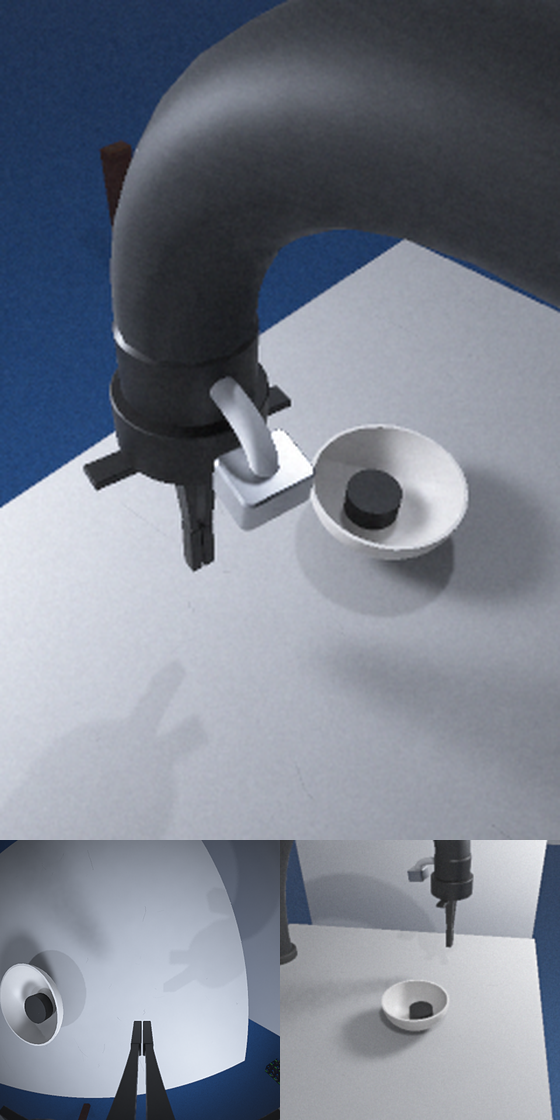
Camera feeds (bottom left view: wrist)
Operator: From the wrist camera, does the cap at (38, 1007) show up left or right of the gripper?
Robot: Left, no doubt.
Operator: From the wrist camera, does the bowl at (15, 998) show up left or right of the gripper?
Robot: Left, no doubt.
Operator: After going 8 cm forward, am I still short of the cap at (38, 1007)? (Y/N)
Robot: N
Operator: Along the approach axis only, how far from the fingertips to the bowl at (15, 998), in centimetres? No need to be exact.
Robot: Looks like 5 cm.
